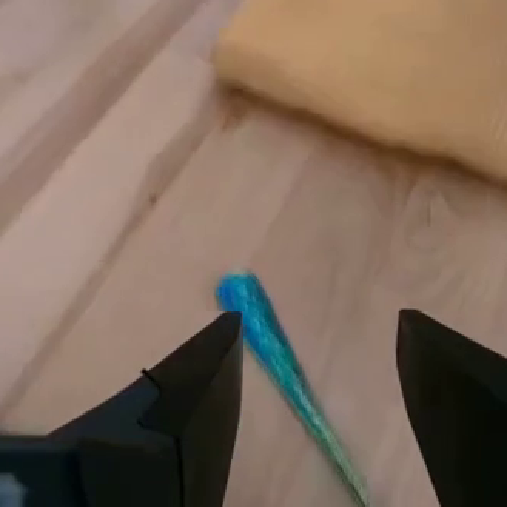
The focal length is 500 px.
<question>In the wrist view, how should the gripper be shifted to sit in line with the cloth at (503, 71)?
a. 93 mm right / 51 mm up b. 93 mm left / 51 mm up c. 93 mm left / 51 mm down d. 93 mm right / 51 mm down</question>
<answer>a</answer>
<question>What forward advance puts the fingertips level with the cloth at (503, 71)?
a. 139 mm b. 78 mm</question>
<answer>a</answer>
